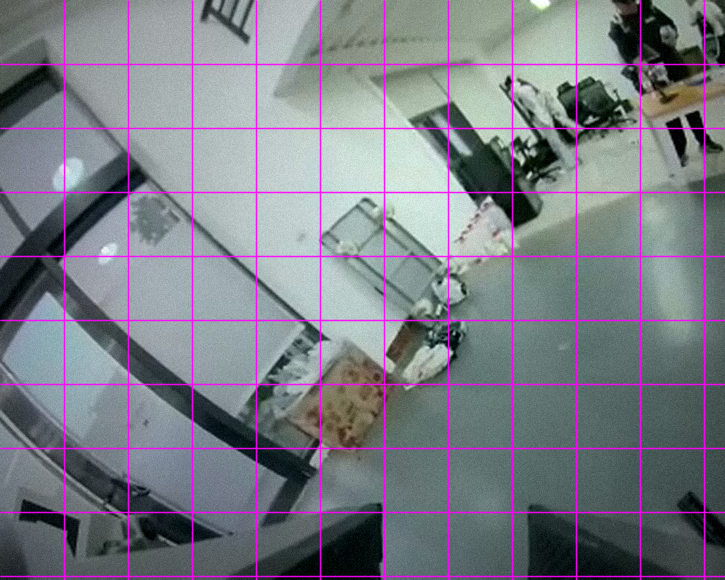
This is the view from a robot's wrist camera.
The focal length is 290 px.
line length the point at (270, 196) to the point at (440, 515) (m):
2.2
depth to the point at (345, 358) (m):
1.9
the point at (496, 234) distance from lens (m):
3.0
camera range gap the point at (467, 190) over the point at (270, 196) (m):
1.3
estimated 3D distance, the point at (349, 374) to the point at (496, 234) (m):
2.3
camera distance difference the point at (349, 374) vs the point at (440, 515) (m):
1.0
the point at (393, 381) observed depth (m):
2.0
